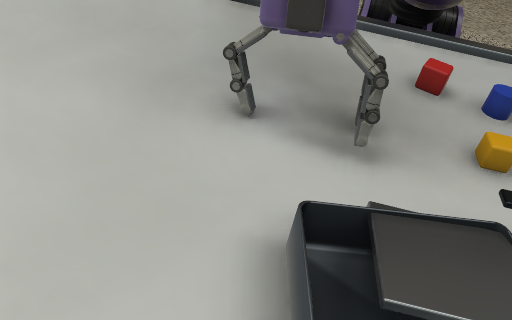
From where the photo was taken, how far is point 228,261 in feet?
1.135

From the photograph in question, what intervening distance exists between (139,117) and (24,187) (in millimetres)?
139

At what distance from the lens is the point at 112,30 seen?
613mm

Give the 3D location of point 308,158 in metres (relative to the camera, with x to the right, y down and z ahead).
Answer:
(0.054, -0.002, 0.463)

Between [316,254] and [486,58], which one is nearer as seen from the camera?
[316,254]

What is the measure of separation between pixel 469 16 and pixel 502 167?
373.1 cm

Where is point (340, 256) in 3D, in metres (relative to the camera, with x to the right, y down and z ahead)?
(0.068, 0.078, 0.364)

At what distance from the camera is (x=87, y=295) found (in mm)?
305

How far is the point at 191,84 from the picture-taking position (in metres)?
0.538

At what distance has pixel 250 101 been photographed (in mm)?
493

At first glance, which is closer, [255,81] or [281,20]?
[281,20]

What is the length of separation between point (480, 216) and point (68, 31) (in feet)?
1.765

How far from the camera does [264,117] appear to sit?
1.667 ft

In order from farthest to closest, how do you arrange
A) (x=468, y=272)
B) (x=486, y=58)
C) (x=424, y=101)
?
1. (x=486, y=58)
2. (x=424, y=101)
3. (x=468, y=272)

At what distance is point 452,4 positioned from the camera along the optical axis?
1.110 metres

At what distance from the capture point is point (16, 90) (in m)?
0.472

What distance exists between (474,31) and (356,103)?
3.380 meters

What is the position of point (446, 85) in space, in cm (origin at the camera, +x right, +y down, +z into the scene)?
(27.5, -10.8, 64.9)

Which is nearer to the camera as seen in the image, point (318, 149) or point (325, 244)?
point (325, 244)

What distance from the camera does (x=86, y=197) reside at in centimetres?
37.3

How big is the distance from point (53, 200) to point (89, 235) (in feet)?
0.162

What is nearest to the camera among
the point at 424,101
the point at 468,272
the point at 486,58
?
the point at 468,272

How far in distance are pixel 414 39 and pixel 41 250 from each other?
2.161ft
